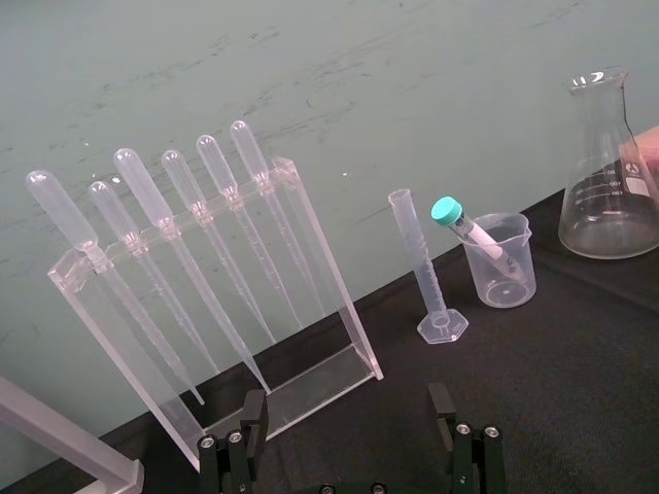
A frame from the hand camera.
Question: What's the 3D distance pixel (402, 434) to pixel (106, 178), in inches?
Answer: They're about 19.1 in apart.

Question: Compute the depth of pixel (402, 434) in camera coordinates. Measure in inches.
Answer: The camera is 10.4 in from pixel (402, 434).

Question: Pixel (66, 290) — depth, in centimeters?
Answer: I'd estimate 24.5 cm.

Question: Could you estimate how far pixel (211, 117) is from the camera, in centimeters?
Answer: Somewhere near 55.1 cm.

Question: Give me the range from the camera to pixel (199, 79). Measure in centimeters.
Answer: 53.1 cm or so.

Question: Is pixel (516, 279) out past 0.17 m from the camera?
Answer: Yes

